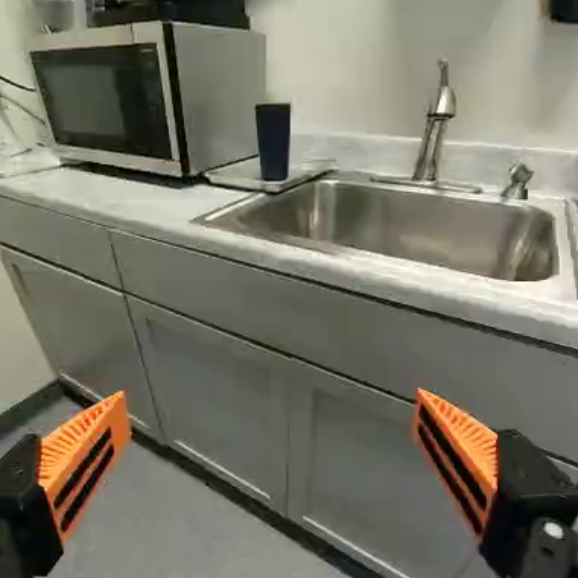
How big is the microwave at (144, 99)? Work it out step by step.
Real span: about 59.9 cm
Edges: (41, 99), (263, 99)
Apparent span = 263 - 41 = 222 px
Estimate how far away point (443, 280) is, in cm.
49.3
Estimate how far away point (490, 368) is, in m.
0.490
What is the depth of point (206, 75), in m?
0.815
